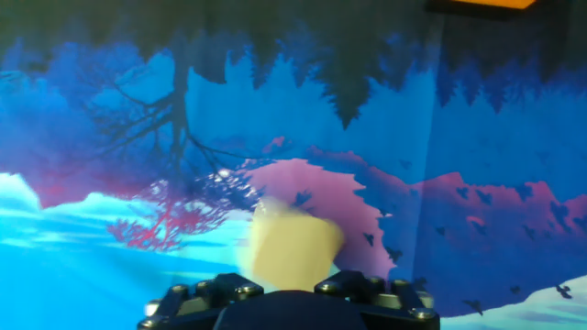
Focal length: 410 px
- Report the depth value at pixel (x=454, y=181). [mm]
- 373 mm
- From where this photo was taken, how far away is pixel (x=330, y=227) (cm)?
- 37.1 cm
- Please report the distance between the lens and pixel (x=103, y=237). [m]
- 0.386 m
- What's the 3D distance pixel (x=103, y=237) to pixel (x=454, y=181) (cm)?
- 32.5 cm
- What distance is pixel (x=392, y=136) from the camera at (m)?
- 0.376 m
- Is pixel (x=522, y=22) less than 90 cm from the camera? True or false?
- true
